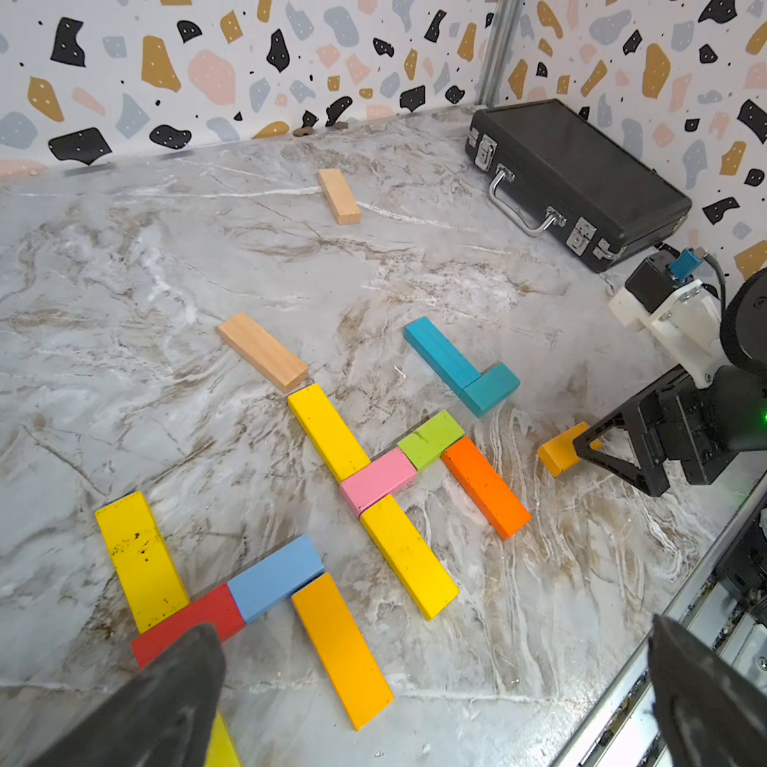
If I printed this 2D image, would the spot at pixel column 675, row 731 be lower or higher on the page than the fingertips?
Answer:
lower
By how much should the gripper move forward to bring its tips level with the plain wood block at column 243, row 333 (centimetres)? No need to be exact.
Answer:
32 centimetres
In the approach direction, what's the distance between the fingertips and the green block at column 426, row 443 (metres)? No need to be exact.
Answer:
0.26 metres
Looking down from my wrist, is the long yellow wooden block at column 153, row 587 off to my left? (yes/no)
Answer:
yes
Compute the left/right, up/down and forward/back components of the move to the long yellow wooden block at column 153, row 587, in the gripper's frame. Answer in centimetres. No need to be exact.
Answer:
19 centimetres to the left; 14 centimetres down; 14 centimetres forward
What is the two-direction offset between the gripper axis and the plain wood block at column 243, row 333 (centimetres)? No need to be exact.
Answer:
18 centimetres to the left; 4 centimetres down
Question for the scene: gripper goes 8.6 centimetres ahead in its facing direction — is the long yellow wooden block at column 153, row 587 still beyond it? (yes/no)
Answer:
yes
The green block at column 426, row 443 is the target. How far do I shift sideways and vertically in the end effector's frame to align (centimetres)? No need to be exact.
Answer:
1 centimetre to the left; 12 centimetres down
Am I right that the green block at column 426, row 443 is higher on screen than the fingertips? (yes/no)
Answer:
yes
